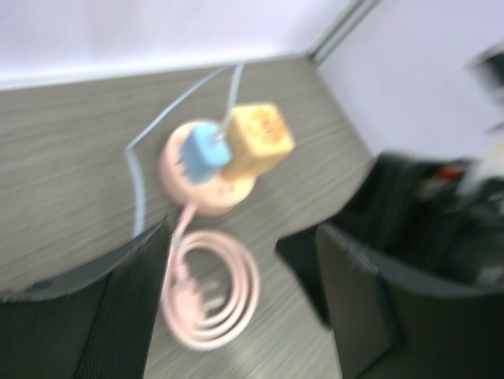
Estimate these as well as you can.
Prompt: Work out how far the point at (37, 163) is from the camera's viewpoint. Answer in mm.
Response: about 263mm

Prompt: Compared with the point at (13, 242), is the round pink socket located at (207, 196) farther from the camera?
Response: yes

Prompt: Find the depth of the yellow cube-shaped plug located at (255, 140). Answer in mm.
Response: about 284mm

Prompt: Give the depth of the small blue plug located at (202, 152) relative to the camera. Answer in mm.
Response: about 271mm

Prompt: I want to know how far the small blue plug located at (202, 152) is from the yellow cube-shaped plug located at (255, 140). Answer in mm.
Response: about 50mm

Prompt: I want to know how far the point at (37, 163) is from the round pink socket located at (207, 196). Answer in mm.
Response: about 149mm

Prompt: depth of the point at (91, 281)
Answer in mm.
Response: about 78mm

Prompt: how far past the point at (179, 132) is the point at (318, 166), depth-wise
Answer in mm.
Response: about 135mm

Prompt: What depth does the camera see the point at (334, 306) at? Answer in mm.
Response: about 121mm

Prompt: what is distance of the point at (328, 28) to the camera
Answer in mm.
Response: about 558mm

